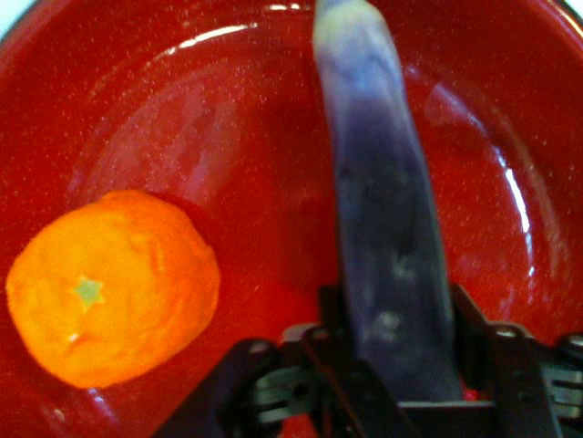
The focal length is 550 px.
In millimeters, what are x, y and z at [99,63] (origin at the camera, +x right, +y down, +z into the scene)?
(-69, -56, 201)

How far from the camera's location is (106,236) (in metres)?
0.169

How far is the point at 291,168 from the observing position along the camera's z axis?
0.696ft

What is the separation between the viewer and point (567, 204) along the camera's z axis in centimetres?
20.4

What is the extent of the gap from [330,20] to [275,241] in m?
0.083

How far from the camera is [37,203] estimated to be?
0.688ft

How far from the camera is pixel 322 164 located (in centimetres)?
21.2

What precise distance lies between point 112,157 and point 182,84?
0.039 metres

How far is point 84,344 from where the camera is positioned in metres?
0.167

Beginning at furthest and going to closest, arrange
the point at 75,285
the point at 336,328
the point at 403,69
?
1. the point at 403,69
2. the point at 75,285
3. the point at 336,328

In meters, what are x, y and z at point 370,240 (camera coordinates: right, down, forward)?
(0.023, 0.006, 0.159)

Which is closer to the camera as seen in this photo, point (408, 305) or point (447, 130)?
point (408, 305)

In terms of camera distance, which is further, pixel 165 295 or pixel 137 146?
pixel 137 146

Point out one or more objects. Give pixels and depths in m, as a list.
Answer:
- eggplant (387,247): 0.158 m
- orange (114,287): 0.167 m

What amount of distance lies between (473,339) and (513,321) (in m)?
0.083

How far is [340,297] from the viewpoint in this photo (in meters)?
0.164

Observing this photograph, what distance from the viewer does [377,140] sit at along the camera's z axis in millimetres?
165

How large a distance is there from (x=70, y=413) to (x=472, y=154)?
0.605 feet
